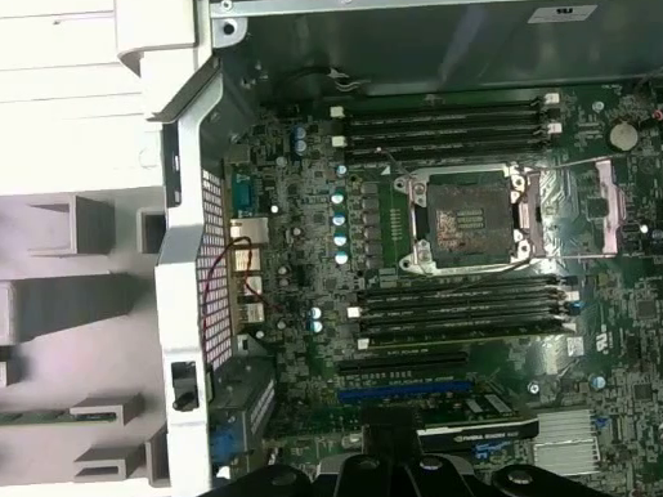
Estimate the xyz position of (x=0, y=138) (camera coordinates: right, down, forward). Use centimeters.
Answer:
(-24.5, -8.2, 38.6)

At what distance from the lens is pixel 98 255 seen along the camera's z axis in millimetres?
375

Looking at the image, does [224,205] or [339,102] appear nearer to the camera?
[224,205]

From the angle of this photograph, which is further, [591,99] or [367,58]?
[591,99]

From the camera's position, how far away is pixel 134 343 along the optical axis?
1.228 feet

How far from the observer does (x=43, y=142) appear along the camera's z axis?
38.5 centimetres

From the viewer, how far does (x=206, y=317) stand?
0.272 meters

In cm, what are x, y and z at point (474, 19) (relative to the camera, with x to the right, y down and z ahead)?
(6.9, -11.1, 24.0)

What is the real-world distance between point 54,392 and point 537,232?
0.360m

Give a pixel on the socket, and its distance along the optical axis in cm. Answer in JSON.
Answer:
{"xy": [469, 222], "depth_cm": 35.3}

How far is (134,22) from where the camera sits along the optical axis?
21.2 cm

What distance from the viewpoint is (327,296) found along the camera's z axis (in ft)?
1.176

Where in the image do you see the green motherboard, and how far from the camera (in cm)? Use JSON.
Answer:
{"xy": [335, 304], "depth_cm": 35.8}

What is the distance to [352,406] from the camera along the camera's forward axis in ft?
1.160

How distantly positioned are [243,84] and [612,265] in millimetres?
278

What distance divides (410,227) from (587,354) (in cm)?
15.5

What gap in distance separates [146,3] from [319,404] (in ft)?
0.870

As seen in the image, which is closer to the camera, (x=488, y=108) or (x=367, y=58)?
(x=367, y=58)

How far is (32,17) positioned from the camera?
0.387 metres
